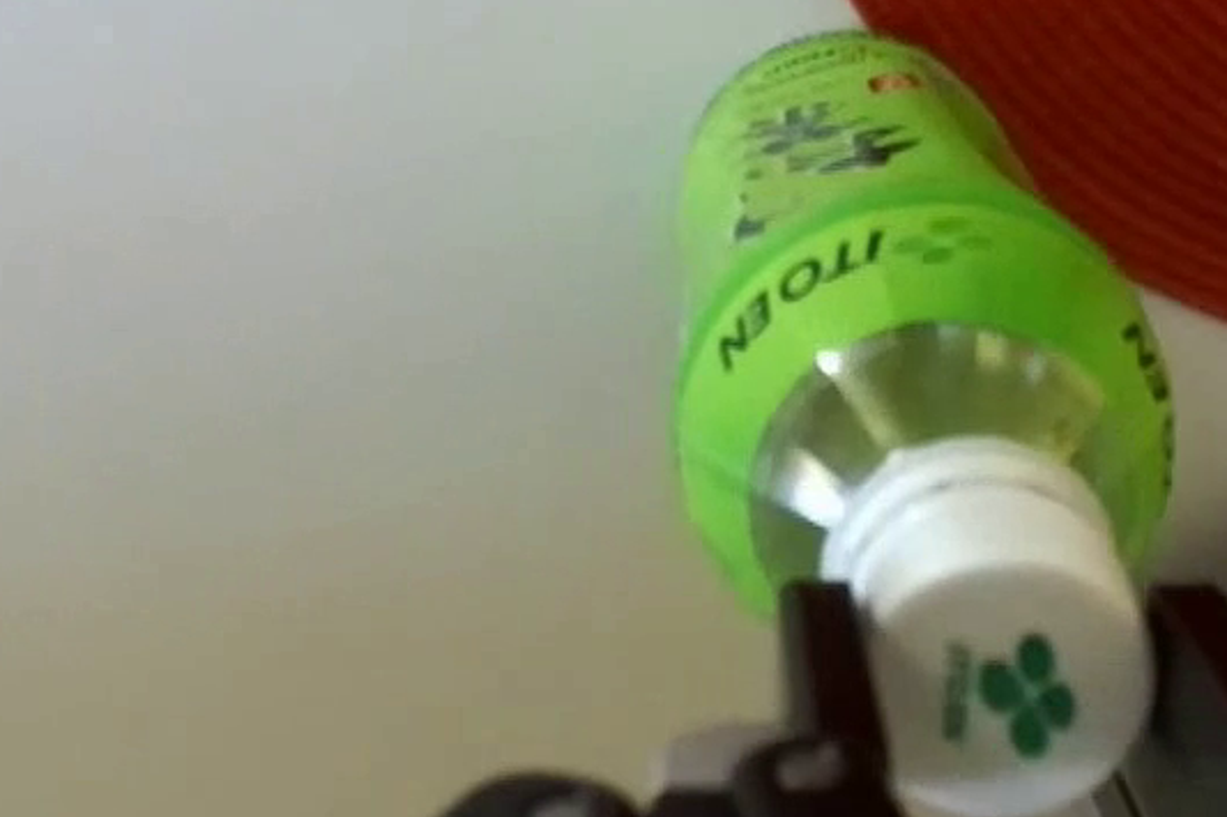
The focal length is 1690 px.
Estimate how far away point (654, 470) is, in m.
0.386
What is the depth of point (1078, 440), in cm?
19.2
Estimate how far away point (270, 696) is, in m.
0.409
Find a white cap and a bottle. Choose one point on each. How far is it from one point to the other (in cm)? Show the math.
White cap: pixel (972, 558), depth ≈ 16.2 cm
Bottle: pixel (921, 403), depth ≈ 19.0 cm
Offset across the image ≈ 1.7 cm
Depth offset = 19.0 - 16.2 = 2.8 cm
Distance = sqrt(offset across the image^2 + depth offset^2) = sqrt(1.7^2 + 2.8^2) = 3.3 cm
